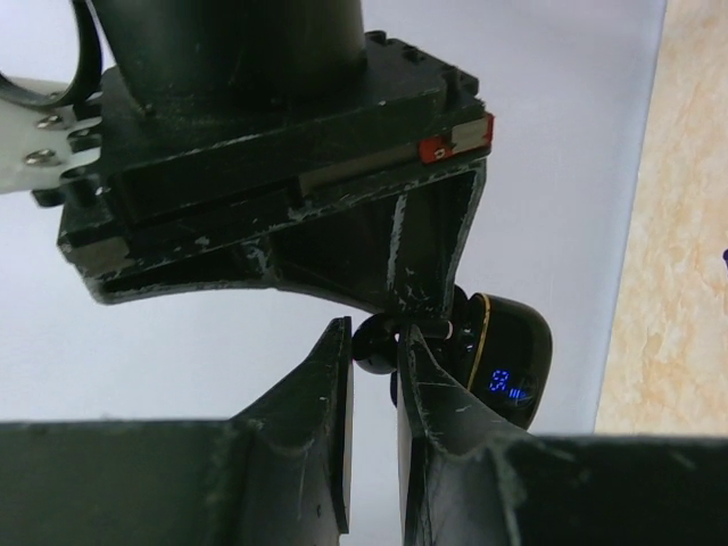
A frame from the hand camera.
Where along the depth axis is the point at (x=618, y=43), counting from the camera? A rough figure will do.
648 mm.
Please determine how far apart the point at (x=618, y=43) and the point at (x=539, y=178) are. A rough figure will do.
215 mm.
Depth check: which is nearer the camera, the point at (x=163, y=32) or the point at (x=77, y=378)?
The point at (x=163, y=32).
From the camera, how far is the point at (x=229, y=149)? A rough figure will do.
93 mm.
camera to the point at (x=539, y=178) distance pls
A rough figure will do.
640 mm.
Distance of the point at (x=155, y=237) from camera < 240 mm? Yes or no?
Yes.
Check: the point at (x=344, y=184) nearer than 270 mm to camera? Yes or no?
Yes.
distance the point at (x=344, y=184) and the point at (x=77, y=378)
A rough figure will do.
614 mm.
